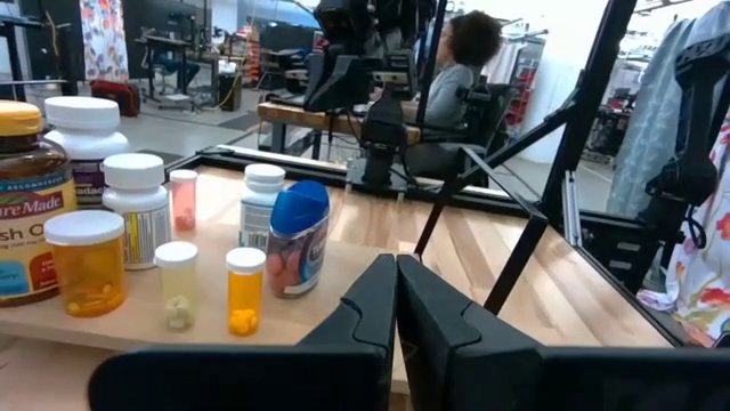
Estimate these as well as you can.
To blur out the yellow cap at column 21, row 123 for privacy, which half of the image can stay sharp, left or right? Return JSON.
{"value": "right"}
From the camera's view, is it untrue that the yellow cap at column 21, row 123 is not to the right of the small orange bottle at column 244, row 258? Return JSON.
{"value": "no"}
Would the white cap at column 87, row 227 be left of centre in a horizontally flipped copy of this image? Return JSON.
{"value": "no"}
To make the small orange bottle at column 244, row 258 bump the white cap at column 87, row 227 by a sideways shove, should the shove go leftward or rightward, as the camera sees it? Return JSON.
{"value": "leftward"}
